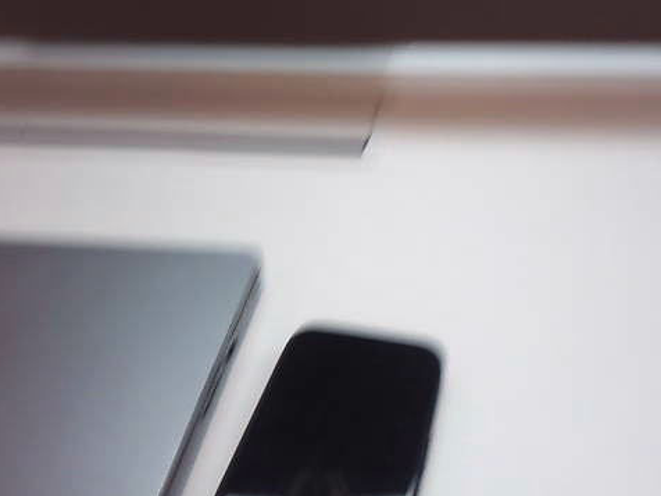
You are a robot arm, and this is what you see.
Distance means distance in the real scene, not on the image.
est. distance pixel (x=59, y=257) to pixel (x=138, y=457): 15.5 centimetres
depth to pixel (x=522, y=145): 47.3 centimetres
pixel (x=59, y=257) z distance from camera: 38.0 centimetres
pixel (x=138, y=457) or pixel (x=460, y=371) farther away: pixel (x=460, y=371)
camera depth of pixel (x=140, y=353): 31.9 centimetres
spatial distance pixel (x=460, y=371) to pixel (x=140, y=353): 15.9 centimetres
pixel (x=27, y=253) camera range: 38.6 centimetres
